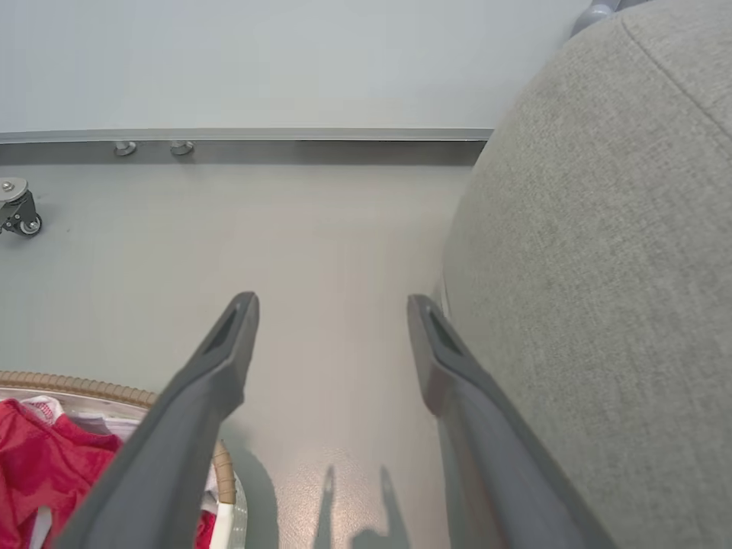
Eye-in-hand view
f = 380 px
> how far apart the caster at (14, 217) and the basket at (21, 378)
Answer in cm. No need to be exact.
Just about 36 cm.
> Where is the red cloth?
The red cloth is in the basket.
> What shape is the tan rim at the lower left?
The rim is curved, like part of a circle.
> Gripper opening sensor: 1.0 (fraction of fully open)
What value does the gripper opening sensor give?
1.0, as a fraction of fully open
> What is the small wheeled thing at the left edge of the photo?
It is a caster.
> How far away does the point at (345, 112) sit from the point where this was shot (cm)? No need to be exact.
The point at (345, 112) sits about 52 cm away.
